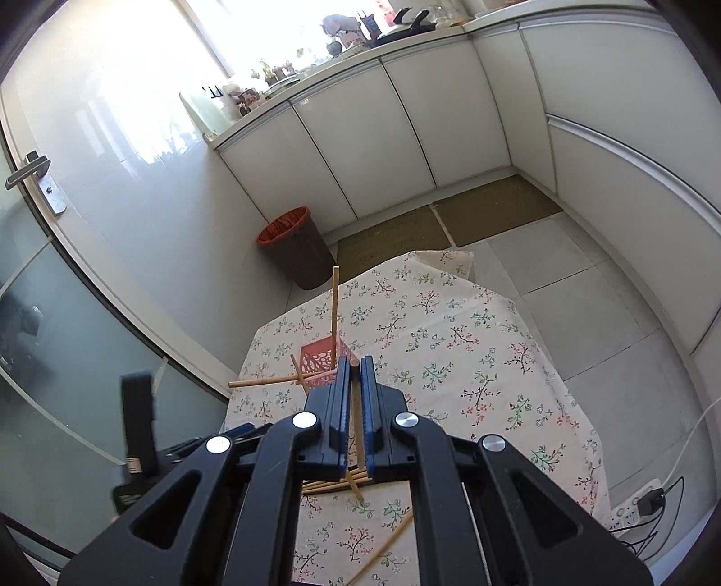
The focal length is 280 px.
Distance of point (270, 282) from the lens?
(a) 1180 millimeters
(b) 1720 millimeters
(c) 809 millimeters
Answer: (a) 1180 millimeters
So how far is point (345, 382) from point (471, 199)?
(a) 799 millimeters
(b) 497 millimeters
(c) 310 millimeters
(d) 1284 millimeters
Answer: (d) 1284 millimeters
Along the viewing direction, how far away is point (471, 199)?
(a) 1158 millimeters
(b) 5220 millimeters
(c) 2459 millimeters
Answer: (a) 1158 millimeters
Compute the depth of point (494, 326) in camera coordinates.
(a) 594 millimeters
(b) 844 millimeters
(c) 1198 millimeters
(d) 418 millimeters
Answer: (d) 418 millimeters
